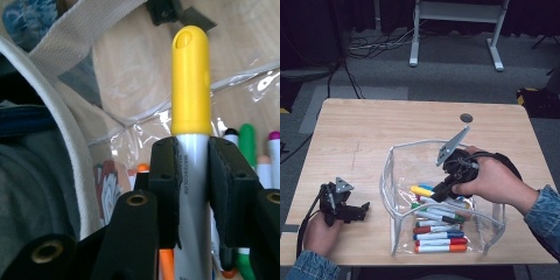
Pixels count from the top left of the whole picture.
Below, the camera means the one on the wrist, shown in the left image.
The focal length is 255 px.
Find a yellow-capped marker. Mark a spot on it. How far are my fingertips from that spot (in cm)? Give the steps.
Where the fingertips would meet: at (189, 154), depth ≈ 11.2 cm
Yellow-capped marker: at (191, 88), depth ≈ 12.0 cm
Forward = object depth - fingertip depth = 12.0 - 11.2 = 0.8 cm
Right of the fingertips ≈ 0.2 cm
Down from the fingertips ≈ -3.1 cm
Straight-line distance = √(forward² + right² + down²) = √(0.8² + 0.2² + (-3.1)²) = 3.2 cm
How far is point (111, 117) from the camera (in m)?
0.308
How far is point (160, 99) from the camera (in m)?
0.299
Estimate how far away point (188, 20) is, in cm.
27.8
